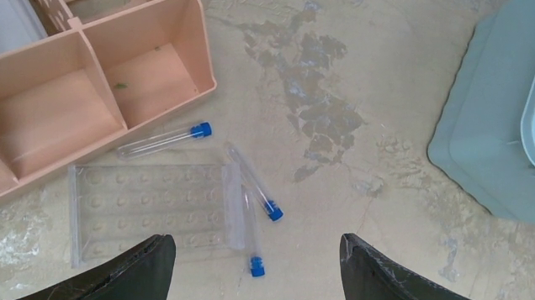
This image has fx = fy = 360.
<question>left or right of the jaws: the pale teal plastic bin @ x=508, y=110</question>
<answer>Right, that's it.</answer>
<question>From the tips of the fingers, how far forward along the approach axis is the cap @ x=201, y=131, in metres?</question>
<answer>0.173 metres in the pointing direction.</answer>
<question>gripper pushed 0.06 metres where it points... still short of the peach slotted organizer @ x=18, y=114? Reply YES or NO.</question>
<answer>YES.</answer>
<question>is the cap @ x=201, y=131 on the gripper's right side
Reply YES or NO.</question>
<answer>NO.</answer>
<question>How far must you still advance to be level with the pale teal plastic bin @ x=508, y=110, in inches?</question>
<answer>8.4 inches along the approach axis.</answer>
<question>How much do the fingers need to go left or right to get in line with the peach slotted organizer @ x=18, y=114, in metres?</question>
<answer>It's 0.174 metres left.</answer>
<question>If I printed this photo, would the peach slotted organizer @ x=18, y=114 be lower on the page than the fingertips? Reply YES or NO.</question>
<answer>NO.</answer>
